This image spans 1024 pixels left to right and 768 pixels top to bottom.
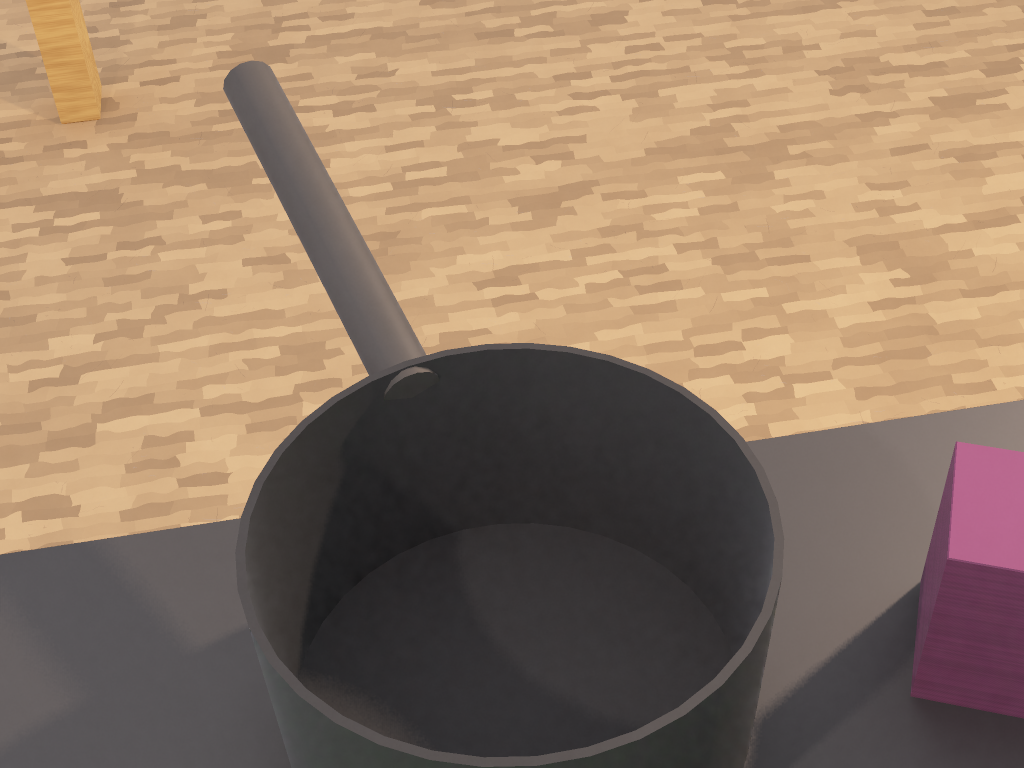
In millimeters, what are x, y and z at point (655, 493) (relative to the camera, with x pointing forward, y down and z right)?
(547, 40, 52)

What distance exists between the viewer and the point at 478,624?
1.811ft

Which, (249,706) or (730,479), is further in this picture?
(249,706)

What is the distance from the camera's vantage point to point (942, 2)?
2.420 m

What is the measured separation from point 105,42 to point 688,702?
221.3 cm

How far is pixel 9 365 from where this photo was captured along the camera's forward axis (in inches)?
73.62

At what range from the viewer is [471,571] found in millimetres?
570

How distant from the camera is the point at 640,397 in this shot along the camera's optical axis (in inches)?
20.54

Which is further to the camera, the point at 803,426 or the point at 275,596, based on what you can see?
the point at 803,426

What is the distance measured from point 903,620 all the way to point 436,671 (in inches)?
6.81

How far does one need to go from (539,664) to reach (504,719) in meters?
0.026

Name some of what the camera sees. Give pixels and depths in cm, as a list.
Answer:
- pot (496, 539): 58.1 cm

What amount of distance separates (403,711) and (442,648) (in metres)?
0.030

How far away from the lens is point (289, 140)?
0.583 meters

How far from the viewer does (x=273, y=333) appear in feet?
6.223

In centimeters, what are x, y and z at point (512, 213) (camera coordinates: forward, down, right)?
(205.9, -23.5, 0.1)

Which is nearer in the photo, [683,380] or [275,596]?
[275,596]

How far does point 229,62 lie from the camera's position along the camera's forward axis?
2.360 m
